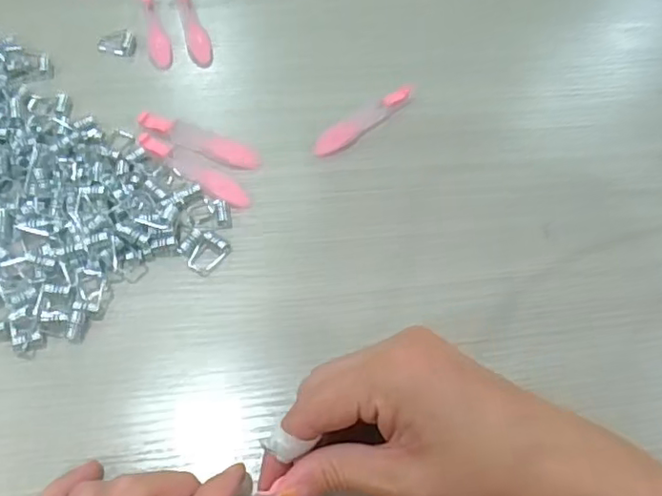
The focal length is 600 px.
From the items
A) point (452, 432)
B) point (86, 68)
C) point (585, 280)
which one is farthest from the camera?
point (86, 68)

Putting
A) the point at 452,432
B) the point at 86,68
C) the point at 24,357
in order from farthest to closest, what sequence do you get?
the point at 86,68 → the point at 24,357 → the point at 452,432

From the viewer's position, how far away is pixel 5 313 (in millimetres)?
296

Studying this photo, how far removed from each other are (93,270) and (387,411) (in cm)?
17.7

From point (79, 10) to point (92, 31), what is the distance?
0.082ft

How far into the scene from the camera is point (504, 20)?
87.0cm

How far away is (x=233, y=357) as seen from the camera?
0.970ft

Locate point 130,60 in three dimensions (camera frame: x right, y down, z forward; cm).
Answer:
(-13.2, -12.3, 39.1)

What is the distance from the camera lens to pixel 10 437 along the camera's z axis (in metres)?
0.270

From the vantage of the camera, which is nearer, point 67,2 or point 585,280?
point 585,280

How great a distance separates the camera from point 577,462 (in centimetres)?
21.2

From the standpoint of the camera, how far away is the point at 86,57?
0.389 meters

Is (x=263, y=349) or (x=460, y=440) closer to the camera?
(x=460, y=440)

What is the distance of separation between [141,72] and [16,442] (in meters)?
0.235

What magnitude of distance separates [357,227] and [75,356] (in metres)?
0.160

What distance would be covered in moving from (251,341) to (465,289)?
0.115m

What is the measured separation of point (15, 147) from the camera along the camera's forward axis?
33.4 centimetres

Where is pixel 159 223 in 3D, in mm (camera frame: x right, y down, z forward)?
(-92, -13, 321)

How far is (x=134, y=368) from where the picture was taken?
0.293 metres

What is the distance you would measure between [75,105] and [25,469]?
0.708 feet

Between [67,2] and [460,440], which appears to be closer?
[460,440]

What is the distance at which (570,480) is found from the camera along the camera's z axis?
0.209 meters

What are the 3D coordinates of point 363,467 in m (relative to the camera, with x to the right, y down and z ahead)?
(0.013, 0.084, 0.229)
